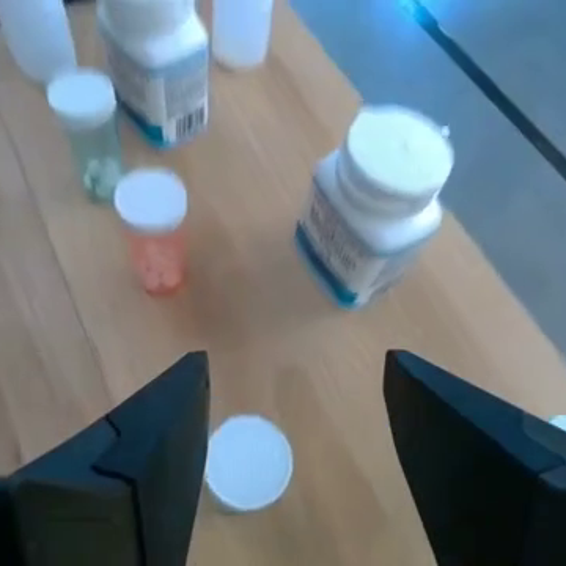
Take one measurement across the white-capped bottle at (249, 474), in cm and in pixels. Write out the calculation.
Actual size ~ 2.6 cm
Edge pixels: (249, 415), (249, 510)
Apparent size = 510 - 415 = 95 px
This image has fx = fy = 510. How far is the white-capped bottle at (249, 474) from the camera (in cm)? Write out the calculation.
Distance = focal length * actual size / apparent size = 510 * 2.6 / 95 = 14.0 cm
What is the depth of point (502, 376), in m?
0.24
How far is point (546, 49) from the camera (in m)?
1.92
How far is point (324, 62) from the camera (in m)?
0.32
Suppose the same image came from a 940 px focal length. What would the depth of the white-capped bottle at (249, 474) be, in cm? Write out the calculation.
Distance = focal length * actual size / apparent size = 940 * 2.6 / 95 = 25.7 cm
